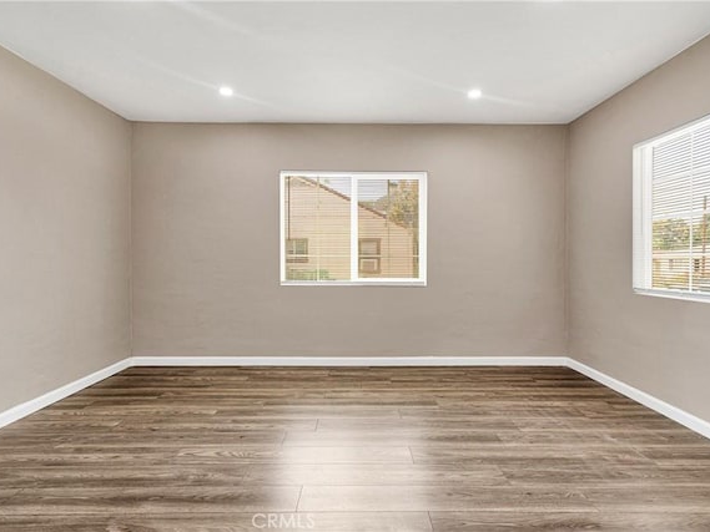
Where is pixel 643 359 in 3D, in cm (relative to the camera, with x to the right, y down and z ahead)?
(228, 74, 329)

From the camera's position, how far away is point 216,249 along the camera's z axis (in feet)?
14.7

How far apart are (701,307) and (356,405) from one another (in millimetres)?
2457

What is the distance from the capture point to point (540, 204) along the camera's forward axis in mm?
4458

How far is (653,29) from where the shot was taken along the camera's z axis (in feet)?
8.51

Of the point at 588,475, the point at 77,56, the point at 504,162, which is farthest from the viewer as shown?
the point at 504,162

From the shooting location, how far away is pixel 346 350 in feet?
14.7

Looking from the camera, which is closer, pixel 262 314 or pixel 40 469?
pixel 40 469

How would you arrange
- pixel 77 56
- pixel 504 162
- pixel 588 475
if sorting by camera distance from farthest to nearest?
pixel 504 162 → pixel 77 56 → pixel 588 475

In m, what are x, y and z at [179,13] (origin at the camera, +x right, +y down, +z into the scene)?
(-1.02, -1.47, 2.46)

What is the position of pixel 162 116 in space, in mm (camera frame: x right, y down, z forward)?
(-1919, -1498, 4262)

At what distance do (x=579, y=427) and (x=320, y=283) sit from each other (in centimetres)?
270

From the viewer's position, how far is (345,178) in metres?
4.55

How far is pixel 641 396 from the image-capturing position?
10.7 ft

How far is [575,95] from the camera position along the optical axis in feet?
12.0

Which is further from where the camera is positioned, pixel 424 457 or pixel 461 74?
pixel 461 74

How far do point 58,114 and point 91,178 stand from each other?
607 mm

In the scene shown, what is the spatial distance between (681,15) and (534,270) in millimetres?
2534

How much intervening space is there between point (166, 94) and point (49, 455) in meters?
2.84

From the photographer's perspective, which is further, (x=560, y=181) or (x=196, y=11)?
(x=560, y=181)

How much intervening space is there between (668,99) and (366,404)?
3172 mm

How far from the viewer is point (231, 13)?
96.7 inches

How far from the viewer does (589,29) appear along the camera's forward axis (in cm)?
260
